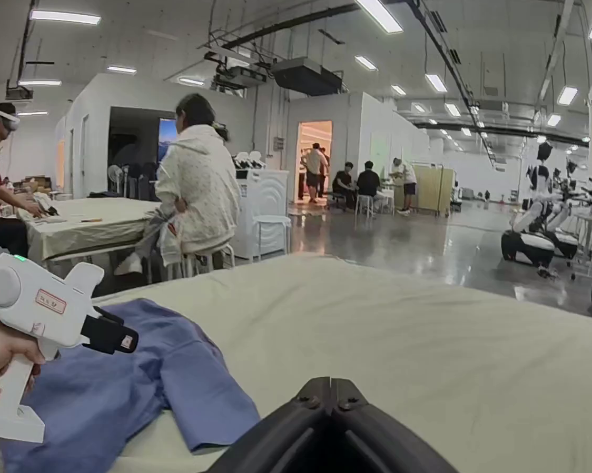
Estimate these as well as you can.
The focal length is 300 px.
How far away does the surface at <82, 179> sit from the point where this was shot in m? Digits only.
5.30
How far away does the surface at <524, 361> sit from the point where this was shot in m? Digits only.
0.45
How far away does the surface at <145, 30> sit from the point where this was shot in m? Digits only.
5.81
How far away does the surface at <585, 250> sit from the point where this was shot in m? Digits only.
2.93
How far away does the surface at <494, 136> sit from the point where this was shot in m? Digits only.
6.52
